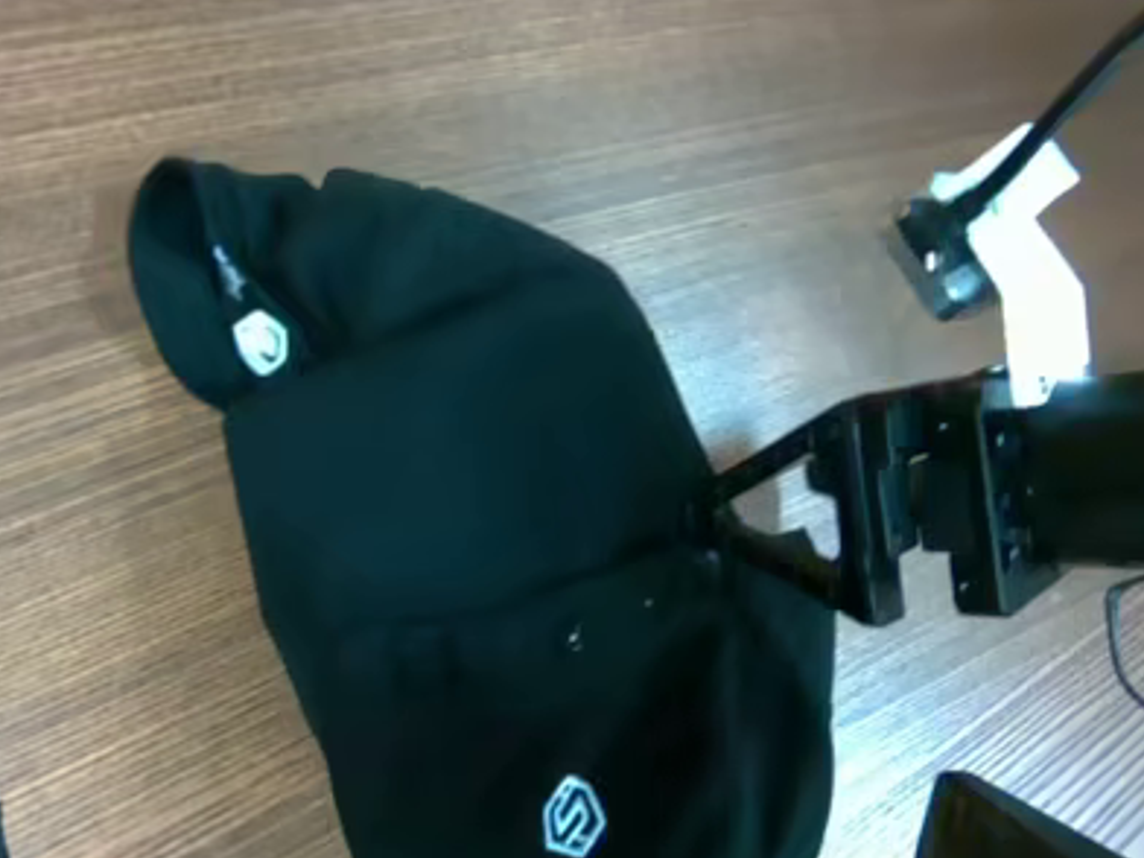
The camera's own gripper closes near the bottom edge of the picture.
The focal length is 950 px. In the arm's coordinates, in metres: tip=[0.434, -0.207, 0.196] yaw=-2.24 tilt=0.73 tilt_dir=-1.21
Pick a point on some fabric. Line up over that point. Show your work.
Fabric: pixel (561, 675)
Going straight down, the gripper lands at: (170, 692)
Error right in the picture ≈ 0.100 m
Error up in the picture ≈ 0.007 m
Picture right, in the arm's axes = (cos(yaw), sin(yaw)) = (cos(-2.24), sin(-2.24)) = (-0.620, -0.784)
Picture up, in the arm's axes = (-sin(yaw), cos(yaw)) = (0.784, -0.620)
Move = error right × picture right + error up × picture up = 0.100 × (-0.620, -0.784) + 0.007 × (0.784, -0.620) = (-0.057, -0.083) m
Goal = tip + move = (0.434, -0.207) + (-0.057, -0.083) = (0.377, -0.290) m
Length of the move = √((-0.057)² + (-0.083)²) = 0.101 m
Lined up before the move (within 0.02 m)? 0.101 ≥ 0.02, so no
